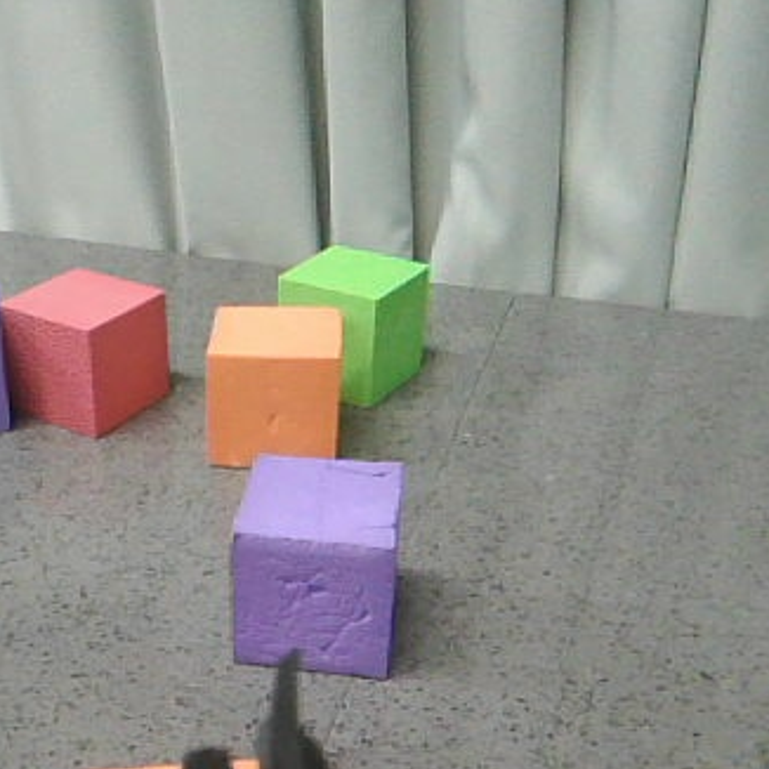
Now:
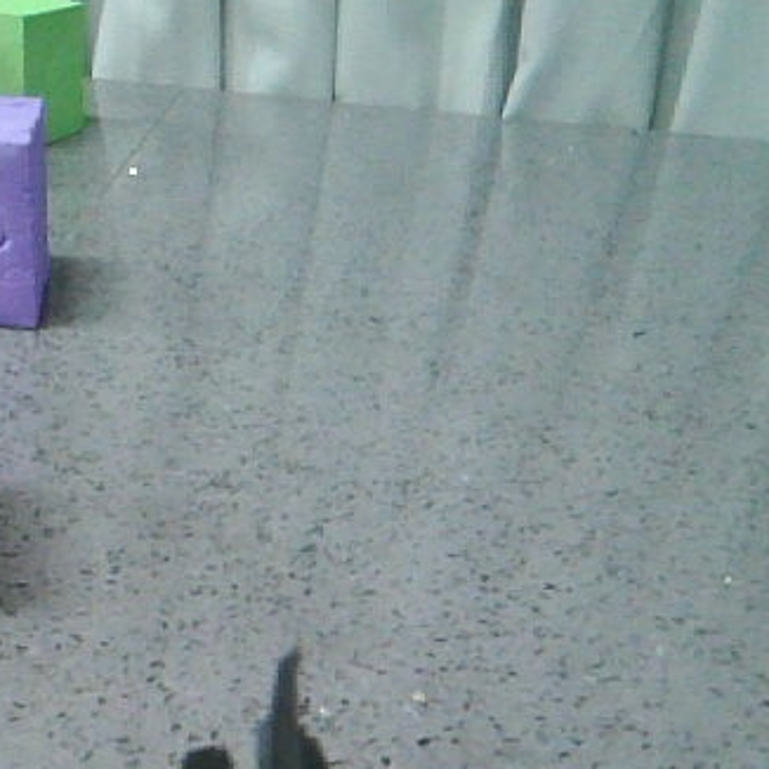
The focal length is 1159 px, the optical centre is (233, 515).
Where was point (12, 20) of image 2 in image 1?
[367, 302]
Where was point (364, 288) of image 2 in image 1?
[694, 626]
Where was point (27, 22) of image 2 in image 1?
[379, 303]
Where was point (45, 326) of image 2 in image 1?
[394, 676]
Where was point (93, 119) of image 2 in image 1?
[429, 351]
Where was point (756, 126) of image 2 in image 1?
out of view
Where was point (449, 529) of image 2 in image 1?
out of view
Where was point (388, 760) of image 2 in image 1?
out of view
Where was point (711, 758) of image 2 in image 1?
out of view
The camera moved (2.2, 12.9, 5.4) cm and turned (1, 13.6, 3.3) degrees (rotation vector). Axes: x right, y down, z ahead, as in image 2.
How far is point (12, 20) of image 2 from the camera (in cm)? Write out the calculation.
Same point in image 1: (367, 302)
Lens distortion: small
With the camera's turn undone = (367, 302) rotated by (-1, -13.6, -3.3) degrees = (79, 323)
Shift in y = 323 − 20 = 303 px
Pixels from centre = 323 − 515 = -192 px
Depth = (focal length × move down − pixels from centre × move ahead) ÷ shift = (1159 × 12.9 − (-192) × 5.4) ÷ 303 = (14951.1 − (-1036.8)) ÷ 303 = 15987.9 ÷ 303 = 52.8 cm
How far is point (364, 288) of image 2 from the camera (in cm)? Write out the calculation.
Same point in image 1: (694, 626)
Lens distortion: small
With the camera's turn undone = (694, 626) rotated by (-1, -13.6, -3.3) degrees = (404, 622)
Shift in y = 622 − 288 = 334 px
Pixels from centre = 622 − 515 = 107 px
Depth = (focal length × move down − pixels from centre × move ahead) ÷ shift = (1159 × 12.9 − 107 × 5.4) ÷ 334 = (14951.1 − 577.8) ÷ 334 = 14373.3 ÷ 334 = 43.0 cm
